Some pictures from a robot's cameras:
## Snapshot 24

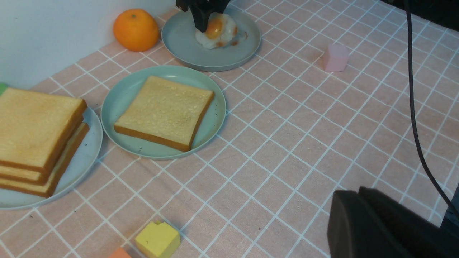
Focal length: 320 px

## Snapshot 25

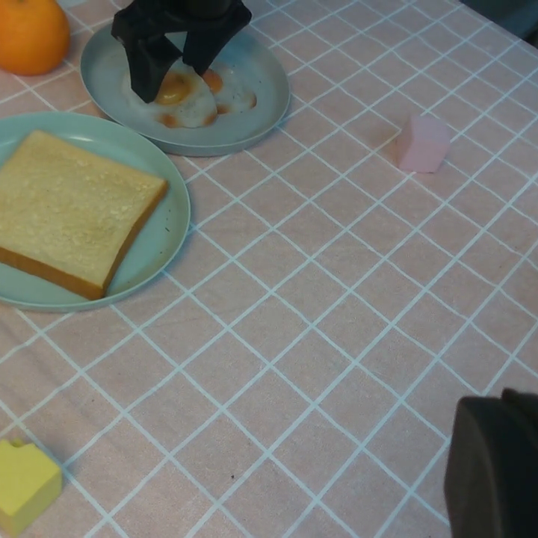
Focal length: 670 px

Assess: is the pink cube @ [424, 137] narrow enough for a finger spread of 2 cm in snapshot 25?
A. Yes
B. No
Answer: B.
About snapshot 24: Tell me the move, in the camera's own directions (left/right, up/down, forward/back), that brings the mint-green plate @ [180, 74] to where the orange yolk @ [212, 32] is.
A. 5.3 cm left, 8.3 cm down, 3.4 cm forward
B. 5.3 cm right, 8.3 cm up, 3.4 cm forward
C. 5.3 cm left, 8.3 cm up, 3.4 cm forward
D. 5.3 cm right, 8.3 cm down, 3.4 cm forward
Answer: B.
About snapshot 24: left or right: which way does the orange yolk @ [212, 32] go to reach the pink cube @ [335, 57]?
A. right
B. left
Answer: A.
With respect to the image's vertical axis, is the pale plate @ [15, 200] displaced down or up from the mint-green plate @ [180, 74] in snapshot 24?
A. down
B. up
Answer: A.
